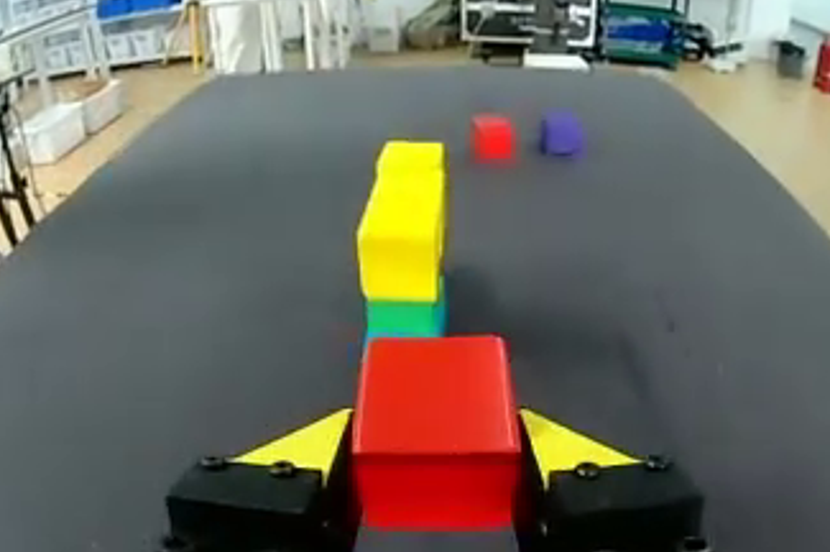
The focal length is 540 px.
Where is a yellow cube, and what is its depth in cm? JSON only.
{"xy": [402, 226], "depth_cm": 21.2}
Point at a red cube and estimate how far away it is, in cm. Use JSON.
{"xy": [435, 417], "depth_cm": 8.8}
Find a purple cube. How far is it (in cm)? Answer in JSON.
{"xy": [560, 126], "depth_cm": 47.9}
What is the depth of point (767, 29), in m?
4.260
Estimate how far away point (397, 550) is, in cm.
17.7
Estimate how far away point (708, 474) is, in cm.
20.1
